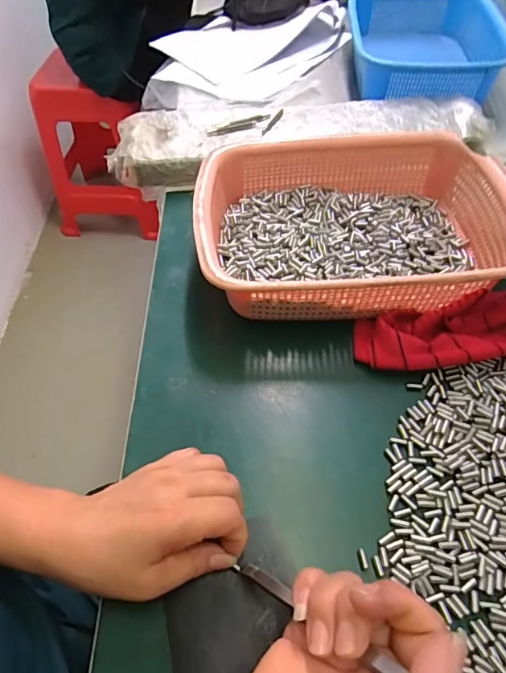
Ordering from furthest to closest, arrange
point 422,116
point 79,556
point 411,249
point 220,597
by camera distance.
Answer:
point 422,116 → point 411,249 → point 220,597 → point 79,556

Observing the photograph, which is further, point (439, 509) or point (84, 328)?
point (84, 328)

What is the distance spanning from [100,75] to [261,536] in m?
1.284

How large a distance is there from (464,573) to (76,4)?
139.9 cm

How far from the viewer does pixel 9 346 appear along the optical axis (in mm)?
1405

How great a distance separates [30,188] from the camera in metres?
1.475

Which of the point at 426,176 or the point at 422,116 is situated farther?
the point at 422,116

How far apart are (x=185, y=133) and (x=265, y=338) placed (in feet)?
0.980

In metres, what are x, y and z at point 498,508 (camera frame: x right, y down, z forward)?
(0.178, 0.126, 0.334)

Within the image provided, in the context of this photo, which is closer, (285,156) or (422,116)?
(285,156)

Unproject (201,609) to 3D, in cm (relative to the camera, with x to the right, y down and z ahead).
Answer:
(-3.5, 18.4, 29.4)

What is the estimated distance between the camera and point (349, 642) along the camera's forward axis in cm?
21.3

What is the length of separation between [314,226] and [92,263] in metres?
1.268

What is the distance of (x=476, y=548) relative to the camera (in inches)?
12.43

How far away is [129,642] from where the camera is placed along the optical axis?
0.923ft

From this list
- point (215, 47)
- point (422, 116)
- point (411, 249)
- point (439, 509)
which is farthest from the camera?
point (215, 47)

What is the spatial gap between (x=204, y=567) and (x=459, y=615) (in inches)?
6.63

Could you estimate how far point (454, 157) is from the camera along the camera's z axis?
0.504m

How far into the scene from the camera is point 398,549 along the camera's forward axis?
315 mm

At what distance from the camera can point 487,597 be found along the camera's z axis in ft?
0.976

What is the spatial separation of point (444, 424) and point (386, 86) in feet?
1.611

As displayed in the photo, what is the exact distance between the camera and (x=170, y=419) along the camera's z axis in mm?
379

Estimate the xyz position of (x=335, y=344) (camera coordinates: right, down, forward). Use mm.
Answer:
(76, 8, 433)
